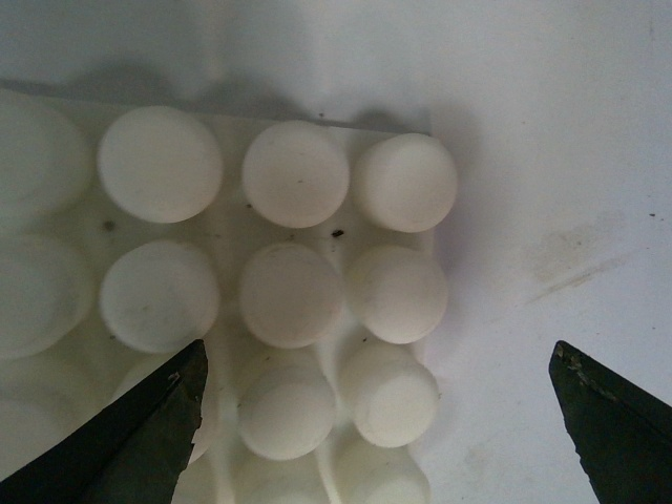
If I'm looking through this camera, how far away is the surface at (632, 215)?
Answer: about 158 mm
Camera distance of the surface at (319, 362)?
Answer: about 133 mm
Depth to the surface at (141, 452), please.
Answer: about 73 mm
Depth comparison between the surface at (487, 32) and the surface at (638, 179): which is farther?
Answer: the surface at (638, 179)
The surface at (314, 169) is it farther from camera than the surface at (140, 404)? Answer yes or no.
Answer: yes
